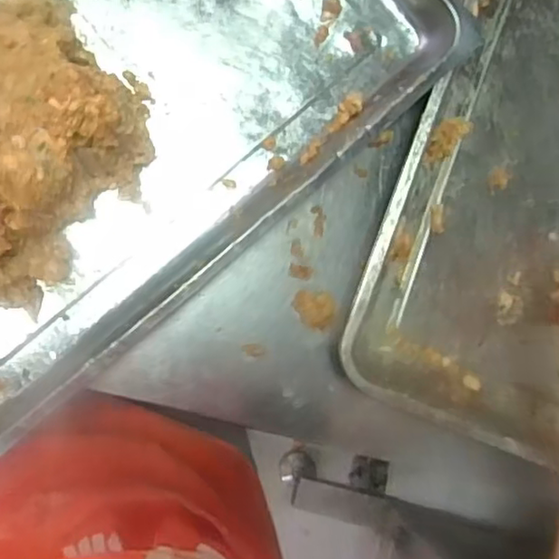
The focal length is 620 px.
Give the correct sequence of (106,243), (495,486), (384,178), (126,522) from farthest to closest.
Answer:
(495,486) → (384,178) → (106,243) → (126,522)

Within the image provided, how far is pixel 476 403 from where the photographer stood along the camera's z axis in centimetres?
64.3

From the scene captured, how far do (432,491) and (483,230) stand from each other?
85.1 centimetres

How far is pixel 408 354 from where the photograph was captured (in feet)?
2.059

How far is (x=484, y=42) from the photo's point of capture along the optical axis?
2.082 feet

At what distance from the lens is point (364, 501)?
1.334 meters

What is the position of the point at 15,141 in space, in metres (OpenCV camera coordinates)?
(-0.196, -0.101, 0.424)

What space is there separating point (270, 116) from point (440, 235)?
0.197 m

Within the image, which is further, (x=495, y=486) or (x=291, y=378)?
(x=495, y=486)

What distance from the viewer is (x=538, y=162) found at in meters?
0.655

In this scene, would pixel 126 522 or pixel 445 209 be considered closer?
pixel 126 522

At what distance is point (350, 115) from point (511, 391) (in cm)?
29.8

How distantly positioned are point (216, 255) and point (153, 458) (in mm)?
217

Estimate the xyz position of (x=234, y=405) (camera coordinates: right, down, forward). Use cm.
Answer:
(-4.6, 11.2, 60.1)

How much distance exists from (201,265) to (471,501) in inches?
38.80

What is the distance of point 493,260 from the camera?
0.647m

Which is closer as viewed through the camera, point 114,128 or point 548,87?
point 114,128

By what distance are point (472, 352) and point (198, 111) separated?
0.344 metres

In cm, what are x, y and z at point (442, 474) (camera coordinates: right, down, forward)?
(29.6, 35.7, 135.5)

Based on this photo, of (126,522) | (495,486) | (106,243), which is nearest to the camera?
(126,522)

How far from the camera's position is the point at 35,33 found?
1.419 ft

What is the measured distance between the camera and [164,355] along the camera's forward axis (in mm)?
577

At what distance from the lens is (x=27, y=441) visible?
2.047 feet
